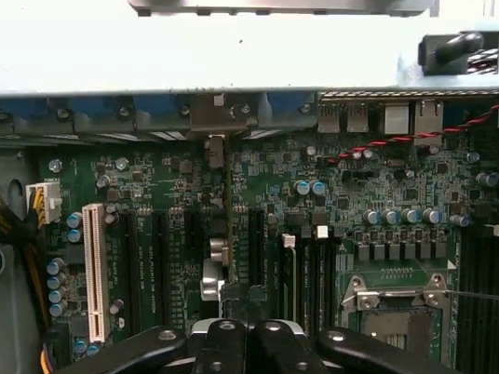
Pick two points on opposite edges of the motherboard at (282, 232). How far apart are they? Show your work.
Actual size ≈ 27.8 cm
Endpoints: (45, 229), (466, 235)
Size in the image = √((466 − 45)² + (235 − 229)²) = 421 px
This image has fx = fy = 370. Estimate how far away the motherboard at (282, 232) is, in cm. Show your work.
Distance from the camera = focal length × actual size ÷ size in the image = 370 × 27.8 ÷ 421 = 24.4 cm
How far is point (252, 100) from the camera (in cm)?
12.4
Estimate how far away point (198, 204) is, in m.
0.24
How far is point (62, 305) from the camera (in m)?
0.23
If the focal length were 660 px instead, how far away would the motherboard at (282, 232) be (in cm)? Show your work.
Distance from the camera = focal length × actual size ÷ size in the image = 660 × 27.8 ÷ 421 = 43.6 cm
